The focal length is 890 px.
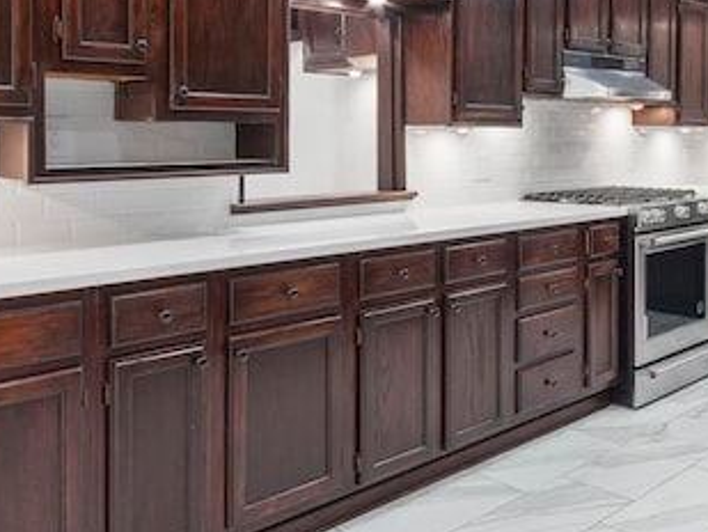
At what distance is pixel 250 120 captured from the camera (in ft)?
10.0

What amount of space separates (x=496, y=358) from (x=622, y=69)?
1.98 meters

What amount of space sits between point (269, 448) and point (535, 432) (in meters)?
1.45

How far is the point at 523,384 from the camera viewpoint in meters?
3.70

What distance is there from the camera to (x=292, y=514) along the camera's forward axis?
2950mm

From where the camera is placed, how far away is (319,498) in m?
3.00

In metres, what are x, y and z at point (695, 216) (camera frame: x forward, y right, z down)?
(4.46, 1.78, -0.25)

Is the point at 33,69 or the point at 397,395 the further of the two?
the point at 397,395

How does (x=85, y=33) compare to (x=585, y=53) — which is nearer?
(x=85, y=33)

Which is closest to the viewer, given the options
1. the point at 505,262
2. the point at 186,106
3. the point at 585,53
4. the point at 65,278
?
the point at 65,278

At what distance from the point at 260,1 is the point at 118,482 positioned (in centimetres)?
155

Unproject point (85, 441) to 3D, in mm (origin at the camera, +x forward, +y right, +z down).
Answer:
(2454, -679, 448)

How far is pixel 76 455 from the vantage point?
2.44 meters

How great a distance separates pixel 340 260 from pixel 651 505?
55.1 inches

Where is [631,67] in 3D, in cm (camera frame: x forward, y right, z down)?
(468, 151, -108)

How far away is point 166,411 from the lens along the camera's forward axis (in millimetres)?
2607

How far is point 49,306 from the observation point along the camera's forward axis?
2.35 metres

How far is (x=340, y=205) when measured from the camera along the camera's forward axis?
3735 mm

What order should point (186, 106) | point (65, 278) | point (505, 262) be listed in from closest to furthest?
point (65, 278), point (186, 106), point (505, 262)

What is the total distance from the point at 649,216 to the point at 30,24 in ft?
9.27

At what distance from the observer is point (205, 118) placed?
9.63ft

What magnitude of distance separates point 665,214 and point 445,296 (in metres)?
1.54

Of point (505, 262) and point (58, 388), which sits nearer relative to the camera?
point (58, 388)
